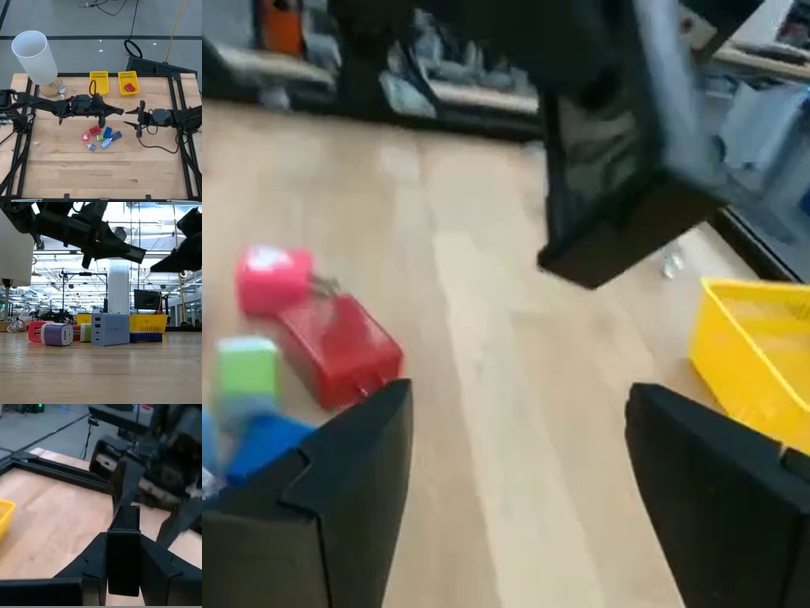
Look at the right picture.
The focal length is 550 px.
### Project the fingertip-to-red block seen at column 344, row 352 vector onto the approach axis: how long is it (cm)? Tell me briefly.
Roughly 16.0 cm.

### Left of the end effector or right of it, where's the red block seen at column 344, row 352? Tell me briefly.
Left!

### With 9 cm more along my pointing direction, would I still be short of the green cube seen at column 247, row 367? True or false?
true

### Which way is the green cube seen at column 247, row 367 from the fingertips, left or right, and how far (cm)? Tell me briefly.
Probably 11.4 cm left.

